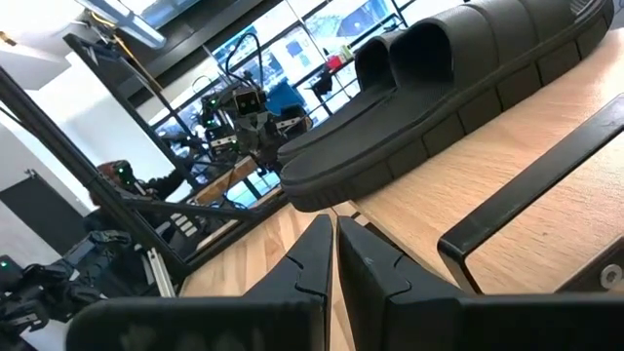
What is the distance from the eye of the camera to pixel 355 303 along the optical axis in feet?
0.254

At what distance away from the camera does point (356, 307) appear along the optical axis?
77 millimetres

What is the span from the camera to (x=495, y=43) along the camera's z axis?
179 millimetres

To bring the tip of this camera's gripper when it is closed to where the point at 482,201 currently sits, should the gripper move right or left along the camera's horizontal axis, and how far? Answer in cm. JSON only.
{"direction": "right", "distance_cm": 6.7}

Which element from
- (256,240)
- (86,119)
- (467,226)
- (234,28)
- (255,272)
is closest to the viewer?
(467,226)

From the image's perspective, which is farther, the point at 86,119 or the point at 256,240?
the point at 86,119

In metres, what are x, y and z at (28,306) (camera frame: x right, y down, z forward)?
(-0.598, 0.278, 0.667)

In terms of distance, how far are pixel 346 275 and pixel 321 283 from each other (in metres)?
0.024

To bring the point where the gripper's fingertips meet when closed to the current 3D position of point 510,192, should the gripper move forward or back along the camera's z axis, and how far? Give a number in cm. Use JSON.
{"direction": "back", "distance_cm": 2.2}

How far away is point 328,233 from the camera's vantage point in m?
0.089

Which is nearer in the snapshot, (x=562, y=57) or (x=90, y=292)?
(x=562, y=57)

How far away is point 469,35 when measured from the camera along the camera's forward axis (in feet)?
0.581

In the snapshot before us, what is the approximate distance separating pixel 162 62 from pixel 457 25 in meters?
4.283

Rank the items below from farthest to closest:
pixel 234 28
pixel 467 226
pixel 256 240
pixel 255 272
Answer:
pixel 234 28
pixel 256 240
pixel 255 272
pixel 467 226

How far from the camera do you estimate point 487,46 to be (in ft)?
0.586

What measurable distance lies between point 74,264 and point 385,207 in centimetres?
88.5

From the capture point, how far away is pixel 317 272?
0.067m

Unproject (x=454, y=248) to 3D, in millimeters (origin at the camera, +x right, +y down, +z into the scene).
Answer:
(38, 19, 83)

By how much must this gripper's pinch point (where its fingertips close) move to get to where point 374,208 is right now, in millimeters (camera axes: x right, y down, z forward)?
(28, 1, 84)

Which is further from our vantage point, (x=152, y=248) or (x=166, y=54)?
(x=166, y=54)

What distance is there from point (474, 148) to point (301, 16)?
14.596 ft

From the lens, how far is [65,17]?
2.893 meters

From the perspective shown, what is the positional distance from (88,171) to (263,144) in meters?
0.418

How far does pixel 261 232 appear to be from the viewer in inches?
28.40

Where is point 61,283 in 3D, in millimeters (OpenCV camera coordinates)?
(-574, 248, 725)

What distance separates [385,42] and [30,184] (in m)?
3.855

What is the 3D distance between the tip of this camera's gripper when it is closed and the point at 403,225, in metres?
0.065
